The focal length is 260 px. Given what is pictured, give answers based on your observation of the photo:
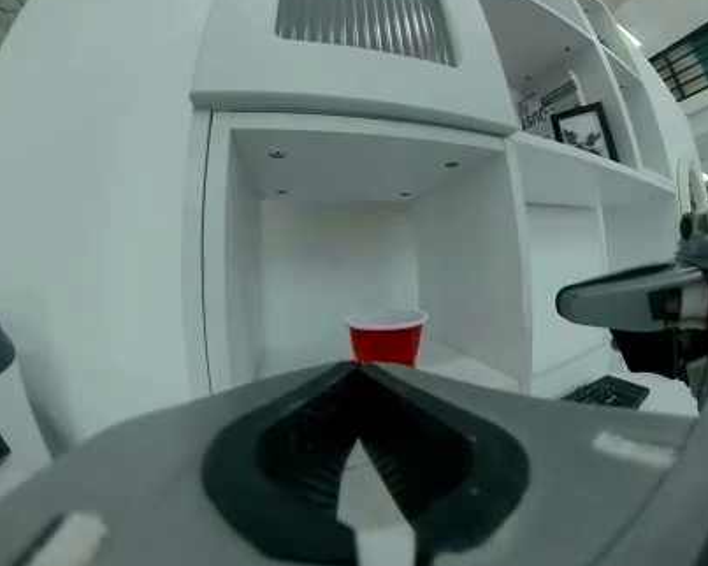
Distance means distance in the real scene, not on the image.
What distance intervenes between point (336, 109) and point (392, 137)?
5.2cm

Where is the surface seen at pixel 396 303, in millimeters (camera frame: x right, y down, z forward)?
(80, 39, 506)

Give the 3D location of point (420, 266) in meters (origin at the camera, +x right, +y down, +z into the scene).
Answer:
(0.108, -0.025, 0.421)

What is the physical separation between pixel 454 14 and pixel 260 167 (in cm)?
27.1

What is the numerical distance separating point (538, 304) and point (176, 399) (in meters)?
0.81

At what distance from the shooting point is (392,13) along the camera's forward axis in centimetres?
17.3

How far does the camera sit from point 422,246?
40.8cm

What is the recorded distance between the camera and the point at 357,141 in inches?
7.77

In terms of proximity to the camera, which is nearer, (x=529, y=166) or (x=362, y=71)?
(x=362, y=71)

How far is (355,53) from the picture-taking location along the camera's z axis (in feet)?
0.54

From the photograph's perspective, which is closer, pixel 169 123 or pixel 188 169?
pixel 188 169

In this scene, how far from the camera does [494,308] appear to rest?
26.7cm

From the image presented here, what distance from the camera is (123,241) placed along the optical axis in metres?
0.41

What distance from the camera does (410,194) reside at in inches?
14.63

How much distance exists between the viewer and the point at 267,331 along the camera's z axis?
0.47 meters

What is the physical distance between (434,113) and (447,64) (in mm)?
65

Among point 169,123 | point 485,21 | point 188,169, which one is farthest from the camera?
point 169,123

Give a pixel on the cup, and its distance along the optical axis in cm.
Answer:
[389, 338], 20.5 cm
